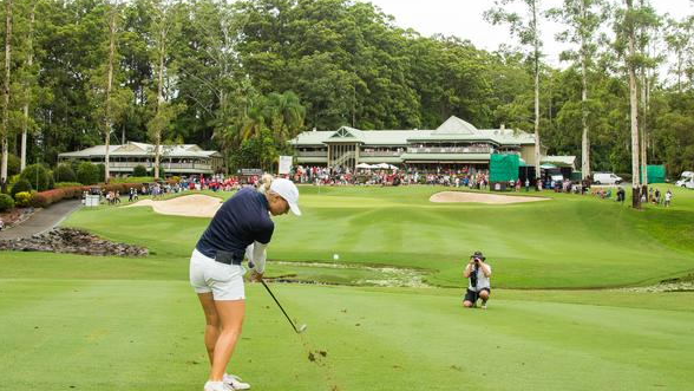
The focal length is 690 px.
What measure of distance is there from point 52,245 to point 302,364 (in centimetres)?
2903

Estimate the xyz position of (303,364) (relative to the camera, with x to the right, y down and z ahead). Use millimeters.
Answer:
(-520, 2034, 8267)

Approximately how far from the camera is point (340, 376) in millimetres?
7696

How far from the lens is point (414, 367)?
823 centimetres

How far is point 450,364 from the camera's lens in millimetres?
8444

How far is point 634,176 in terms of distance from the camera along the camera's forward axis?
45501mm

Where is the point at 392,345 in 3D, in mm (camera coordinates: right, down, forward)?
(646, 2133, 9768)

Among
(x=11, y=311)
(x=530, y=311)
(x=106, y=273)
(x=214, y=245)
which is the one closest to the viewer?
(x=214, y=245)

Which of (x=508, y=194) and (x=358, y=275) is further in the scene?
(x=508, y=194)

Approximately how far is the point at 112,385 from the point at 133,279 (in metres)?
16.9

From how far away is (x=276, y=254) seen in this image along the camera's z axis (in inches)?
1271

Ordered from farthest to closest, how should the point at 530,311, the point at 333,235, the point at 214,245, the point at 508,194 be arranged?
the point at 508,194 > the point at 333,235 > the point at 530,311 > the point at 214,245

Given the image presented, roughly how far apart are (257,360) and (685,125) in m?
47.2

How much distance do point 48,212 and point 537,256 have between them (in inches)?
1431

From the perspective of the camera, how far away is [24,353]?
8.03 metres

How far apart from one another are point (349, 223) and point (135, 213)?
57.4 feet

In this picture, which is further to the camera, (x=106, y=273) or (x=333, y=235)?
(x=333, y=235)

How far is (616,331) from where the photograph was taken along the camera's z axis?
486 inches

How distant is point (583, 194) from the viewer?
63153 millimetres

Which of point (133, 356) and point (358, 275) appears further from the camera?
point (358, 275)

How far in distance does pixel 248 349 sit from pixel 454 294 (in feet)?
40.2

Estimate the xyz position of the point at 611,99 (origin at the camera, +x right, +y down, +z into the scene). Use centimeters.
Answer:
(2434, -878, 6306)

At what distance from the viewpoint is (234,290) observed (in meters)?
7.10
